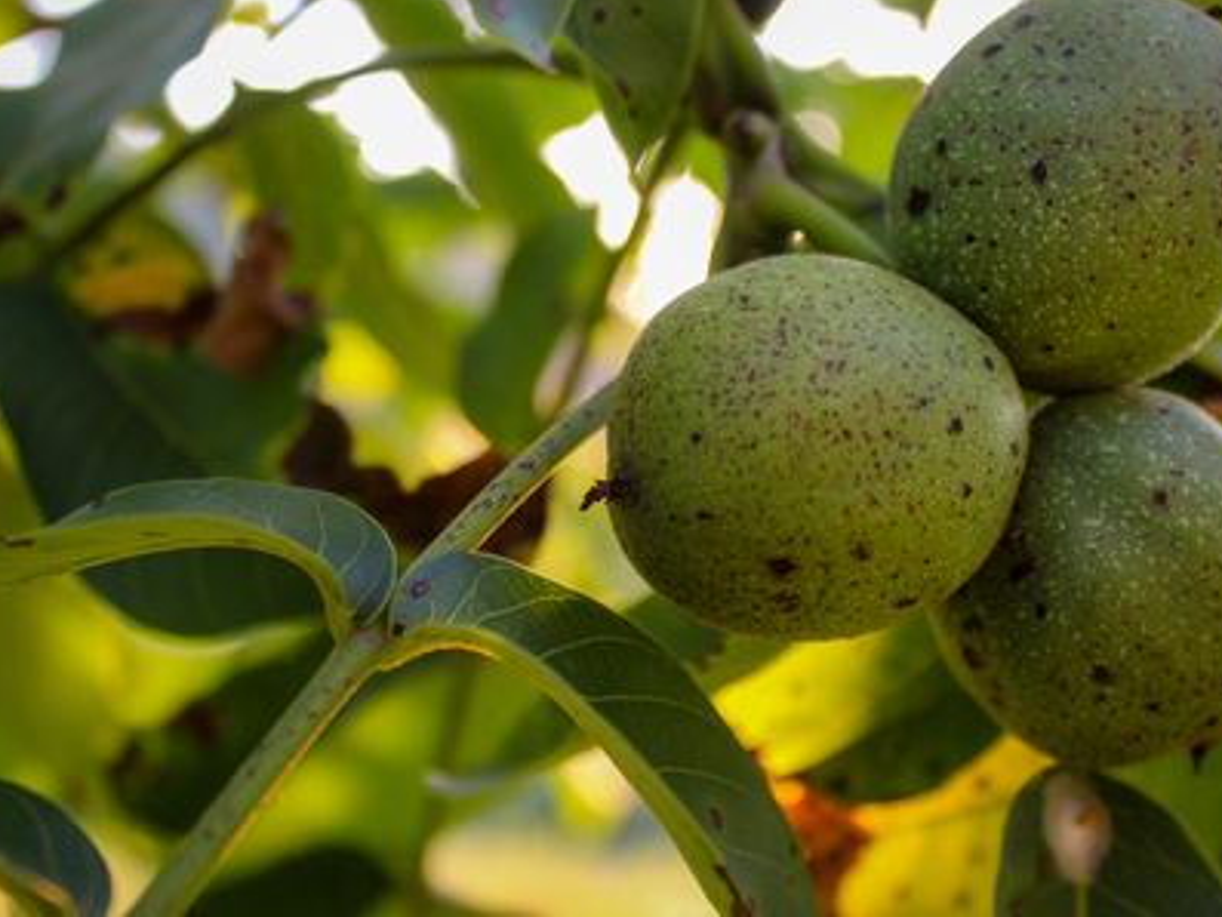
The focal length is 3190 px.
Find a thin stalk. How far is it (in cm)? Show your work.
Position in the image: (257, 109)
Endpoints: (53, 244), (515, 53)
Span in pixels = √((515 − 53)² + (244 − 53)²) = 500 px
Physical span ≈ 7.5 cm
Depth = focal length × physical span / span in pixels = 3190 × 7.5 / 500 = 47.9 cm
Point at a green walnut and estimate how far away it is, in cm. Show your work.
Position in the image: (811, 447)
Endpoints: (611, 472), (1026, 423)
Span in pixels = √((1026 − 611)² + (472 − 423)²) = 418 px
Physical span ≈ 4.7 cm
Depth = focal length × physical span / span in pixels = 3190 × 4.7 / 418 = 35.9 cm
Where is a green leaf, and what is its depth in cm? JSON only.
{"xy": [133, 444], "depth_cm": 45.2}
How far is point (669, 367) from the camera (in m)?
0.36
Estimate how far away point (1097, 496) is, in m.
0.38
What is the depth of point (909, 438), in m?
0.36
